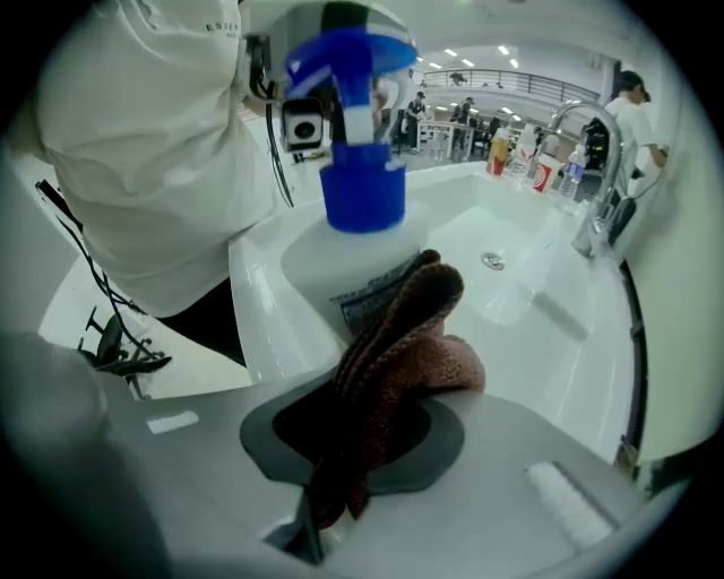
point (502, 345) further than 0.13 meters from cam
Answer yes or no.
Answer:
yes
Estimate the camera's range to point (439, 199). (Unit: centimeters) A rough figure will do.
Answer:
45 centimeters
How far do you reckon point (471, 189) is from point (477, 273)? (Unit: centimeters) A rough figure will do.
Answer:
36 centimeters
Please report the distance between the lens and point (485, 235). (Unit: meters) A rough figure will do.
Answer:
0.44 meters
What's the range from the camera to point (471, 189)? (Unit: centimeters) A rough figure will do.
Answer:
51 centimeters
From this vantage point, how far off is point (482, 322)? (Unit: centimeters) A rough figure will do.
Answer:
29 centimeters
